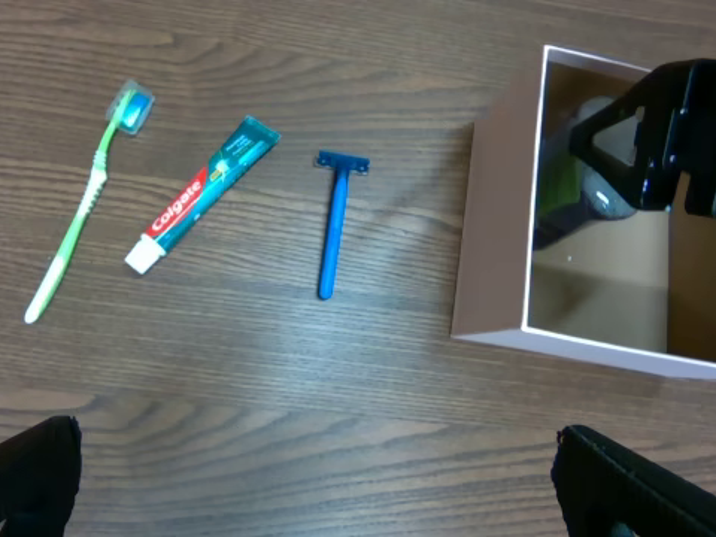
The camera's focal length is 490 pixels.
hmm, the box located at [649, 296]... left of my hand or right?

Right.

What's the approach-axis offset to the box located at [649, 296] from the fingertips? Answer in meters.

Around 0.278m.

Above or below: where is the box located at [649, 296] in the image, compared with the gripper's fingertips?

Above.

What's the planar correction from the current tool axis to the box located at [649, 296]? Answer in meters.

Right: 0.272m, down: 0.122m.

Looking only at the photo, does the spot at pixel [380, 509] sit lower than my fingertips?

Yes.

